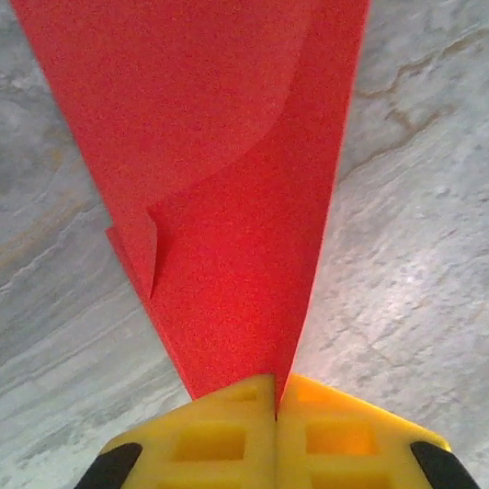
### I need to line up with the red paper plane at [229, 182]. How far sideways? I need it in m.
Approximately 0.012 m left.

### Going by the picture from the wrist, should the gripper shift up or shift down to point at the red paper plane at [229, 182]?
Shift up.

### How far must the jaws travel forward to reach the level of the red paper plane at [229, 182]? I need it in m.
Approximately 0.042 m.

